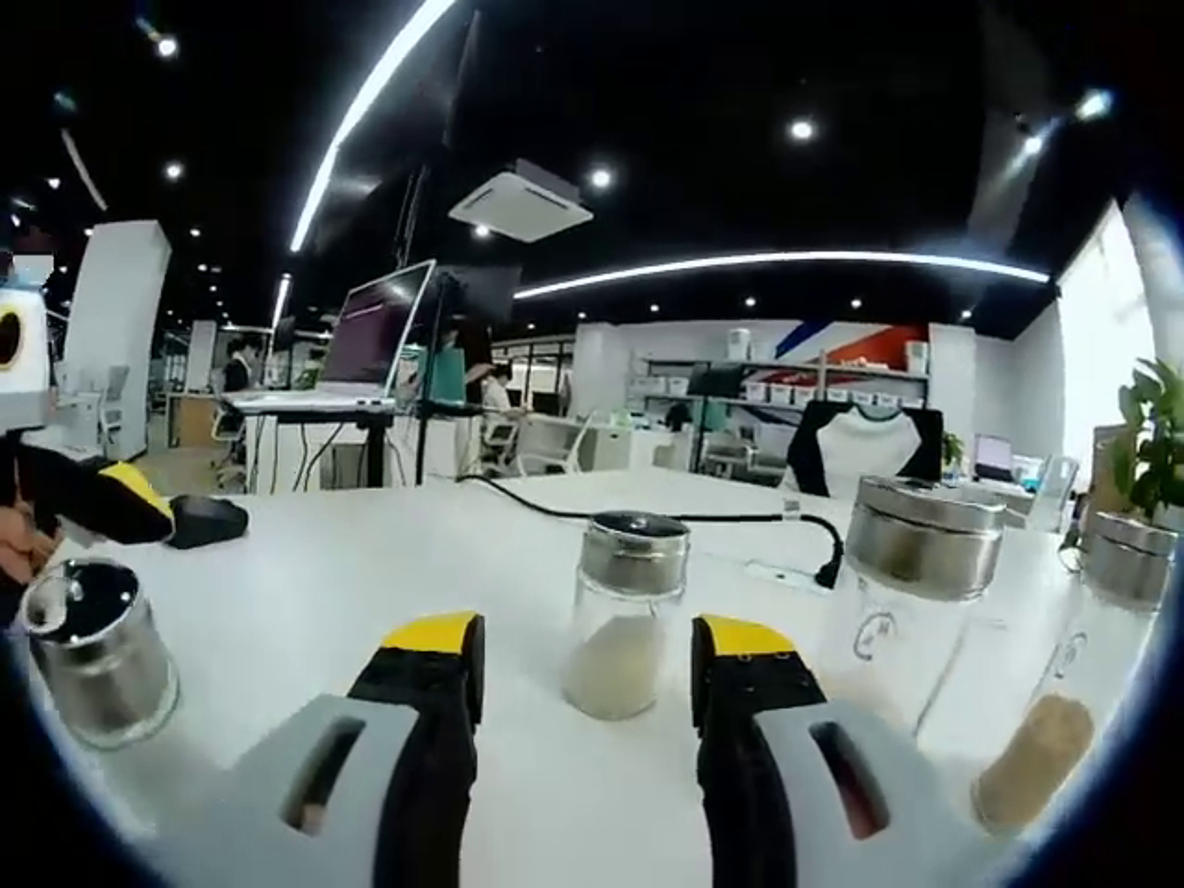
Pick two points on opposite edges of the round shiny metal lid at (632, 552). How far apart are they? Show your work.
True span ≈ 4.1 cm
Opposite edges: (582, 545), (685, 560)
Apparent span = √((685 - 582)² + (560 - 545)²) = 104 px
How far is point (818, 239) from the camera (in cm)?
304.9
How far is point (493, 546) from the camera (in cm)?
35.2
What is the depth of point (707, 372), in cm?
366.5
